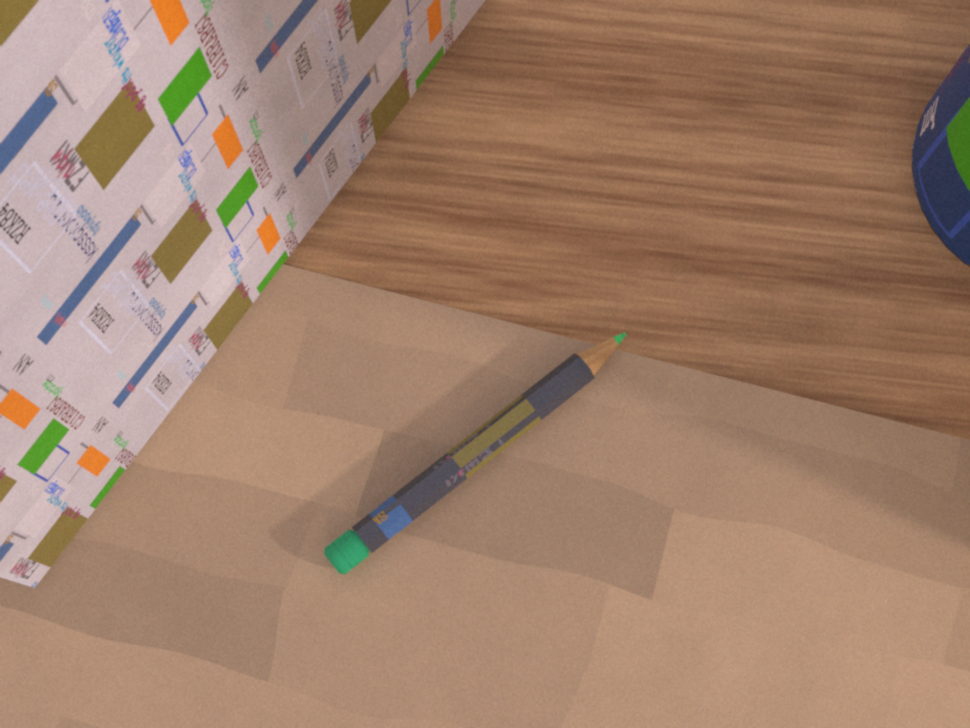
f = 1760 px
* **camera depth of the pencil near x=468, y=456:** 0.44m
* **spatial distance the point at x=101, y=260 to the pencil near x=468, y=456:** 0.13m
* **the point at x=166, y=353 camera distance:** 0.41m
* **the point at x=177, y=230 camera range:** 0.37m
